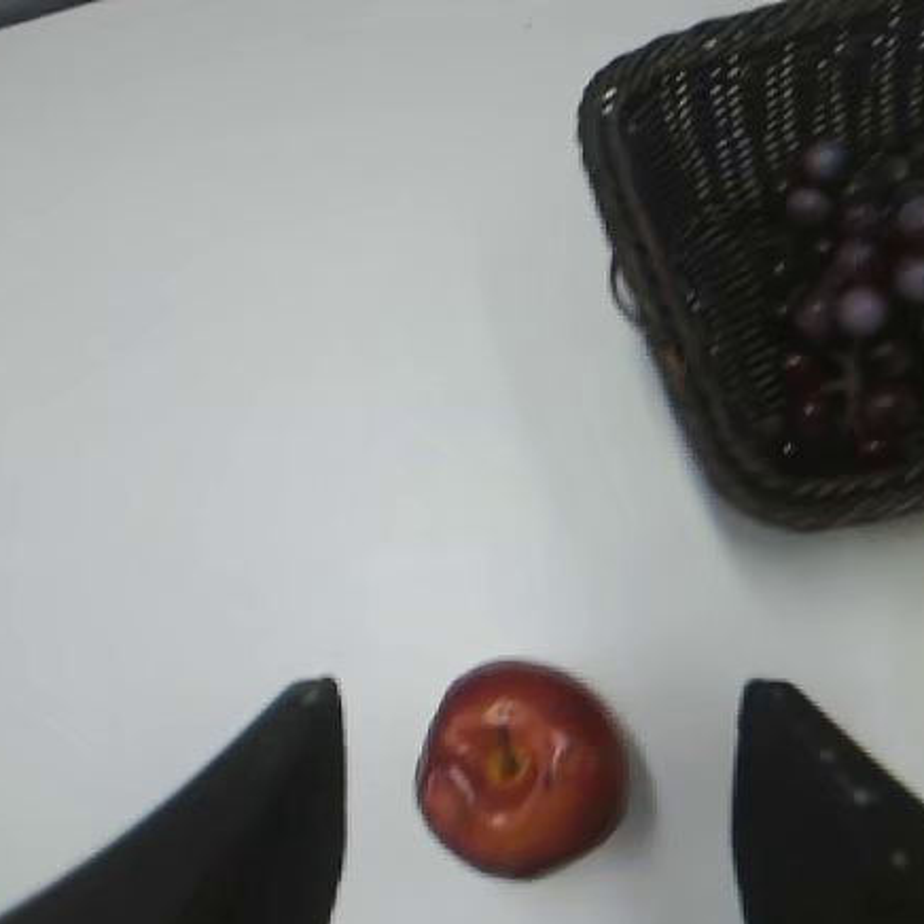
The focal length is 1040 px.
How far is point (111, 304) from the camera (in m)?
0.48
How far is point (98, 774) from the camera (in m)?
0.41
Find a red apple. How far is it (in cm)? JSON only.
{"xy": [522, 774], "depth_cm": 33.0}
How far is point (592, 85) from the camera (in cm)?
39.0
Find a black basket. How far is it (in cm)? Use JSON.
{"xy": [696, 121], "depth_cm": 41.8}
